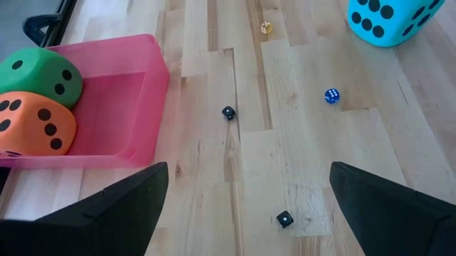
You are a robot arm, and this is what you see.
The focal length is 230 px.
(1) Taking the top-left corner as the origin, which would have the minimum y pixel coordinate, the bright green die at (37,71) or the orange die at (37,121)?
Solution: The bright green die
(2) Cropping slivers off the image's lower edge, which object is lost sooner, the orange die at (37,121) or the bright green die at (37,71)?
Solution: The orange die
